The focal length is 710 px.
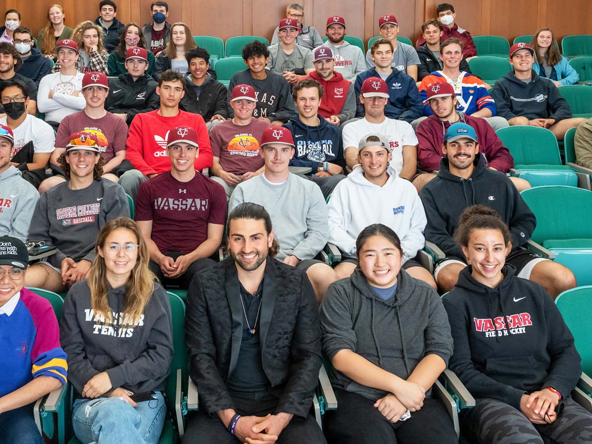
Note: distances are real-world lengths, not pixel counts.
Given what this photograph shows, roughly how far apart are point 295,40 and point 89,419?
5441 mm

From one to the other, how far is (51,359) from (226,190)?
2022mm

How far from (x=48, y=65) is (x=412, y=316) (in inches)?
194

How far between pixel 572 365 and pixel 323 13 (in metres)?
6.91

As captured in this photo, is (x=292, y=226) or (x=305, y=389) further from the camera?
(x=292, y=226)

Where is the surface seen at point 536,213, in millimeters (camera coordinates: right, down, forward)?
(1309, -43, 4092)

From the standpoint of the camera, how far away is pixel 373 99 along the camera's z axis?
456 centimetres

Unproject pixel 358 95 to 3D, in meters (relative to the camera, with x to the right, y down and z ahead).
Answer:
(0.50, -1.02, 5.90)

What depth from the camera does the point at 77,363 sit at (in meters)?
2.45

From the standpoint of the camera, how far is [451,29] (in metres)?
8.07

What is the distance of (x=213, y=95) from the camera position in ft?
18.2

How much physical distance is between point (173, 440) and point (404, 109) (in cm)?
382

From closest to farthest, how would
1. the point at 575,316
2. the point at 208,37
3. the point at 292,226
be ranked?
the point at 575,316 < the point at 292,226 < the point at 208,37

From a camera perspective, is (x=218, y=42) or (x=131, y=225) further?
(x=218, y=42)

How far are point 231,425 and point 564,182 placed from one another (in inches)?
130

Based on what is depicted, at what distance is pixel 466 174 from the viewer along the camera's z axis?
388cm

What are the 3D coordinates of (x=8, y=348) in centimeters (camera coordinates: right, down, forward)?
(-100, 44, 237)

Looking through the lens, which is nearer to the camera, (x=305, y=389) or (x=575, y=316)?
(x=305, y=389)

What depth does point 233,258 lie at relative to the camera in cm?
273

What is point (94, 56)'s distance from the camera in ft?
21.4

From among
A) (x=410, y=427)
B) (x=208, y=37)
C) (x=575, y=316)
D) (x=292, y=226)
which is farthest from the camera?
(x=208, y=37)

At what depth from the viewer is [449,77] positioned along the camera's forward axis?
590cm

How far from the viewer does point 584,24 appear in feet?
30.4
